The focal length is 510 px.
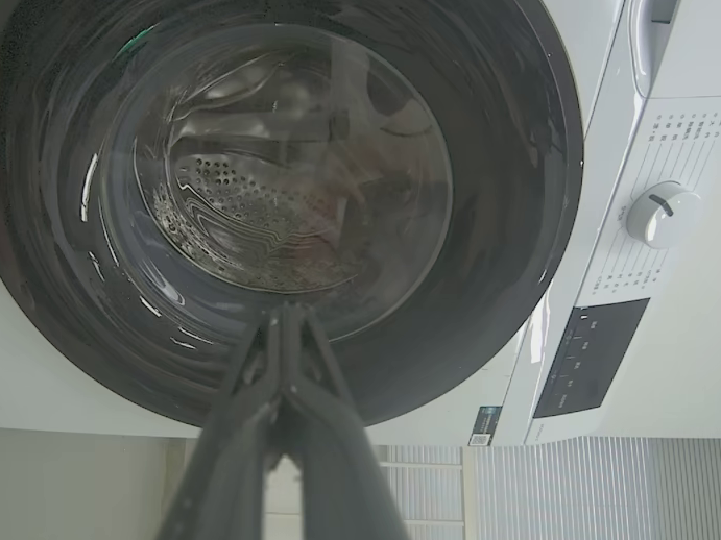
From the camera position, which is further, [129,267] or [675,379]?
[675,379]

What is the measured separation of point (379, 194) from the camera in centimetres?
48.4

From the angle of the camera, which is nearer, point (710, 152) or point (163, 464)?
point (710, 152)

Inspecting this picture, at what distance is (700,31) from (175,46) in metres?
0.397

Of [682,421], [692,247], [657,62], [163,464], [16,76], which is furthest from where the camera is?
[163,464]

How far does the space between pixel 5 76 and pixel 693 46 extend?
51.7 cm

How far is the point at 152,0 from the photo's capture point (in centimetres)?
34.3

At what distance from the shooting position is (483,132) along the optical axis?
1.340 ft

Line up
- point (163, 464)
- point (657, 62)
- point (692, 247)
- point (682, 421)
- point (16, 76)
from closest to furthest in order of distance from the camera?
point (16, 76) → point (657, 62) → point (692, 247) → point (682, 421) → point (163, 464)

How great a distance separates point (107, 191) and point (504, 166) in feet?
1.130

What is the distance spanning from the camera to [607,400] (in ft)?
2.017

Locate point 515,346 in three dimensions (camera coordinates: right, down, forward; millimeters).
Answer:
(157, 79, 549)

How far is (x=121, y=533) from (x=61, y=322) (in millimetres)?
1092

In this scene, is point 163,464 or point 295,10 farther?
point 163,464

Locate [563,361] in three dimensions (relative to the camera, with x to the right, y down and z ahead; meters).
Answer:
(0.212, 0.097, 0.568)

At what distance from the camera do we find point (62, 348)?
0.467 metres

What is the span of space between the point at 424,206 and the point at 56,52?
12.52 inches

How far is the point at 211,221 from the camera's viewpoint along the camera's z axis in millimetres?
514

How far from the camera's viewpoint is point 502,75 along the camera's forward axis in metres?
0.381

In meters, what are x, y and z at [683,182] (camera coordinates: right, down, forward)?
(0.279, -0.076, 0.482)

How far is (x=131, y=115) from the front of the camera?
42.0 cm

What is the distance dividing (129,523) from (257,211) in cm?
122.9

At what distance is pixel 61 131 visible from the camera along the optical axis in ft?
1.259
